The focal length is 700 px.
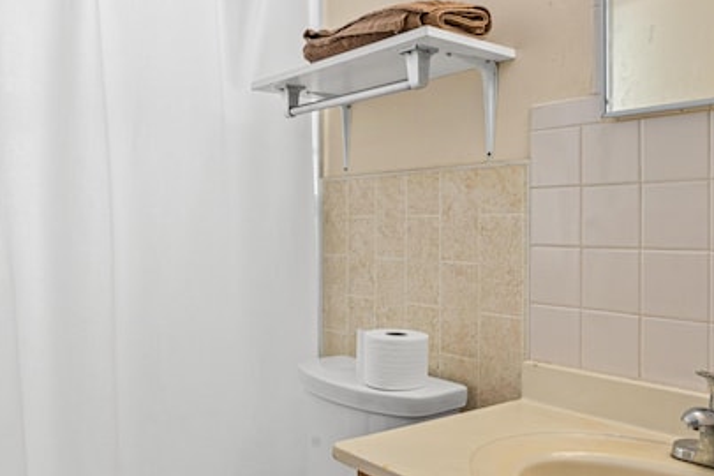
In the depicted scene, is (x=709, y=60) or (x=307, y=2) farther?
(x=307, y=2)

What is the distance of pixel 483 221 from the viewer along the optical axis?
4.60ft

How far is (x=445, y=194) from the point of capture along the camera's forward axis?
4.89ft

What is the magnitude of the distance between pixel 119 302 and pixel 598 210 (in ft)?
3.41

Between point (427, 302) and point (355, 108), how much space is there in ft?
1.74

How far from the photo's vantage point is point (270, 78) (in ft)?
5.35

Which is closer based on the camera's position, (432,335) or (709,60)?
(709,60)

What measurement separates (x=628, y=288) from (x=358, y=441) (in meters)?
0.51

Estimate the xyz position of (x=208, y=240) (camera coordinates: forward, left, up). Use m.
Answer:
(1.69, 0.35, -0.01)

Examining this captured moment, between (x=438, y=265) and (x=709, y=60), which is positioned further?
(x=438, y=265)

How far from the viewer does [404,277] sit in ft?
5.22

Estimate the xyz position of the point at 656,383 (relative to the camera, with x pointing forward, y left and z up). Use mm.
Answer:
(1097, -478, -232)

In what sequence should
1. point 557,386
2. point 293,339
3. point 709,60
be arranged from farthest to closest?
point 293,339 > point 557,386 > point 709,60

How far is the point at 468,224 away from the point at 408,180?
0.21 meters

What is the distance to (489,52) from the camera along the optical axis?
4.33 feet

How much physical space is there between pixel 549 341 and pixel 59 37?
1.17 meters

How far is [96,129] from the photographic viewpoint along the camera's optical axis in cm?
154

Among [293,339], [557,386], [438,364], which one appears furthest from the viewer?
[293,339]

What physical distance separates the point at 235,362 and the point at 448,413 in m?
0.60

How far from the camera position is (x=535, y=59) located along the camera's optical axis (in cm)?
131

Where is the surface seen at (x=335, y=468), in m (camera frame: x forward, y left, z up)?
(1.46, 0.04, -0.48)

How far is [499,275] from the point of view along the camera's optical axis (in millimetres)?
1372

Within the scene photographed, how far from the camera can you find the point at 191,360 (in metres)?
1.66
